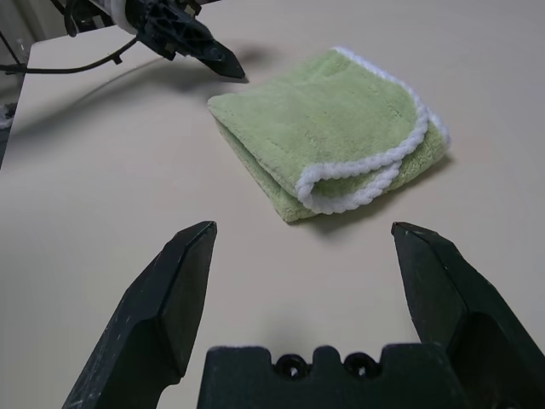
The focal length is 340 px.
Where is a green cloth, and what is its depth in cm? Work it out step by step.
Location: (334, 134)
Endpoints: (247, 167), (418, 98)
Apparent span = √((418 - 247)² + (167 - 98)²) = 184 px
Actual span ≈ 13.5 cm
Distance = focal length × actual span / apparent span = 340 × 13.5 / 184 = 24.9 cm
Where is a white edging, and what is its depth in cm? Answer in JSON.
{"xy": [388, 159], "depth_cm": 21.8}
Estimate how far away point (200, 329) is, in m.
0.175
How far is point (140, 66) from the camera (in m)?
0.425
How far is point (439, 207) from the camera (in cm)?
21.9
